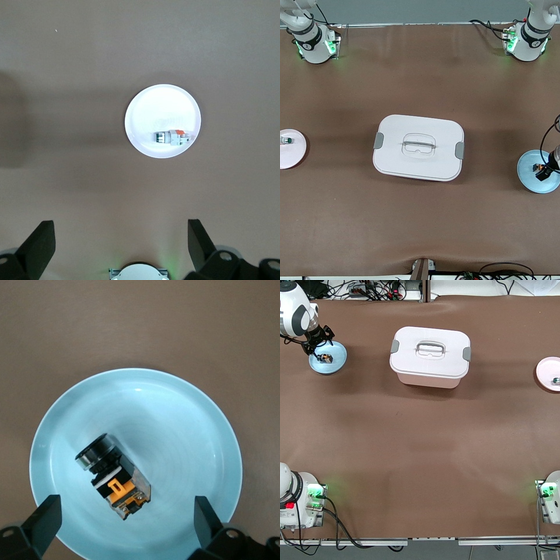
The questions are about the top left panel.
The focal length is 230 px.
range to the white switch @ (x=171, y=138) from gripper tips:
39.4 cm
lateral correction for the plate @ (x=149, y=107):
4.8 cm to the right
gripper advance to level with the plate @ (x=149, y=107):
39.9 cm
